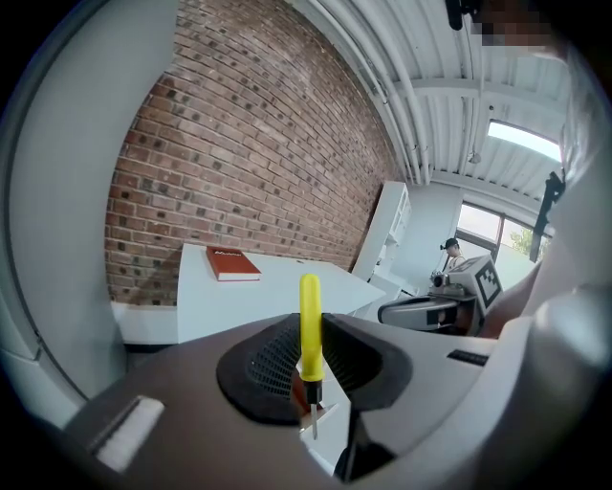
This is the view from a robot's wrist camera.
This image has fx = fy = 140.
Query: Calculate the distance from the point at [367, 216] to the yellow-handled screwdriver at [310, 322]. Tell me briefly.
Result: 183.2 centimeters
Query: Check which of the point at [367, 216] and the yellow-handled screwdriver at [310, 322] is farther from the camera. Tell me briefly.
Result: My answer is the point at [367, 216].
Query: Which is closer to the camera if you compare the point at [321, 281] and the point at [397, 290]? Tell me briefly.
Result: The point at [321, 281] sits closer.
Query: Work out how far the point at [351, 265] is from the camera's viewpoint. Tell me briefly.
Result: Maybe 186.1 centimeters.
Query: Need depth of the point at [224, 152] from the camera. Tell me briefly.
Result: Approximately 57.8 centimeters.
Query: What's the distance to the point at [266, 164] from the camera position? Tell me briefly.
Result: Depth: 74.2 centimeters.
